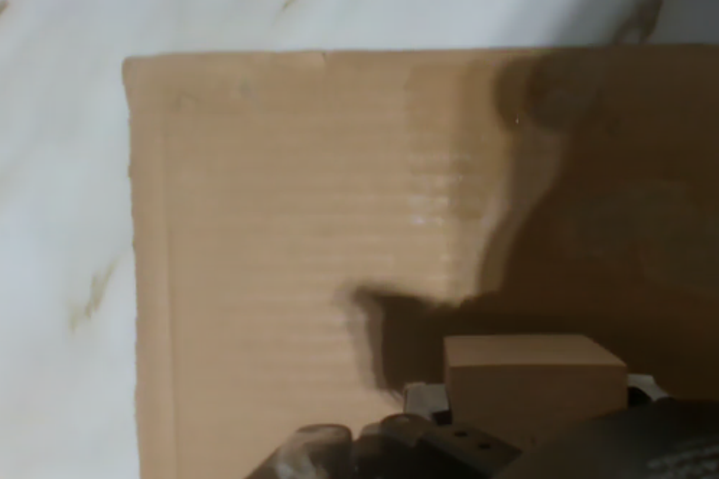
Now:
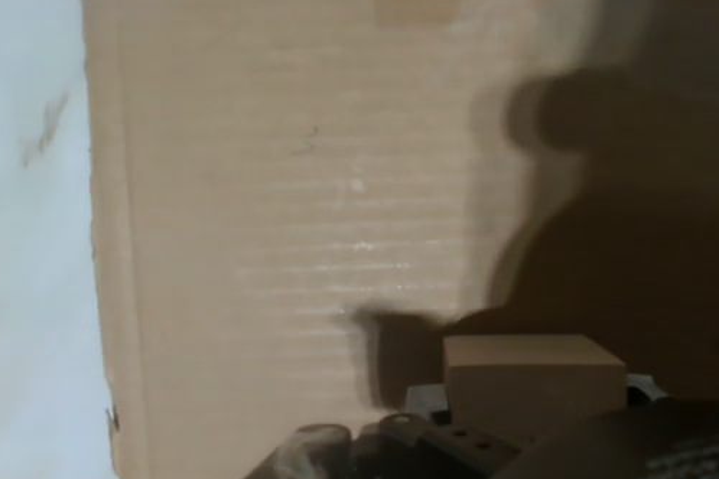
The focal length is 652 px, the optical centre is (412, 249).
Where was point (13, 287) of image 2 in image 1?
[57, 443]
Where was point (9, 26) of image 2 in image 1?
[61, 200]
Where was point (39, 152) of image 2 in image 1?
[87, 318]
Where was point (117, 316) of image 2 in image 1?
[157, 475]
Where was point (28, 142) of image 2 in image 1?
[76, 308]
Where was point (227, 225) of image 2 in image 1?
[264, 394]
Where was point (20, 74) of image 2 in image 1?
[71, 245]
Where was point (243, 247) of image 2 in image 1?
[278, 415]
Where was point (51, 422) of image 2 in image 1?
out of view
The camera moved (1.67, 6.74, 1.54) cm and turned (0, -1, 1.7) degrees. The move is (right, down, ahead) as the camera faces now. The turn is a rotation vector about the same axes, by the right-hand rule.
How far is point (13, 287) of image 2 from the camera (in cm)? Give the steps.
In image 1: (57, 443)
Lens distortion: small
With the camera's turn undone = (57, 443) rotated by (0, 1, -1.7) degrees = (77, 451)
Shift in y = 451 - 287 = 164 px
Pixels from centre = 451 - 249 = 202 px
Depth = (focal length × move down - pixels from centre × move ahead) / shift = (652 × 6.74 - 202 × 1.54) / 164 = (4394.48 - 311.08) / 164 = 4083.4 / 164 = 24.9 cm
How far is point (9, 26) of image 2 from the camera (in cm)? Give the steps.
In image 1: (61, 200)
Lens distortion: small
With the camera's turn undone = (61, 200) rotated by (0, 1, -1.7) degrees = (74, 211)
Shift in y = 211 - 26 = 185 px
Pixels from centre = 211 - 249 = -38 px
Depth = (focal length × move down - pixels from centre × move ahead) / shift = (652 × 6.74 - (-38) × 1.54) / 185 = (4394.48 - (-58.52)) / 185 = 4453 / 185 = 24.1 cm
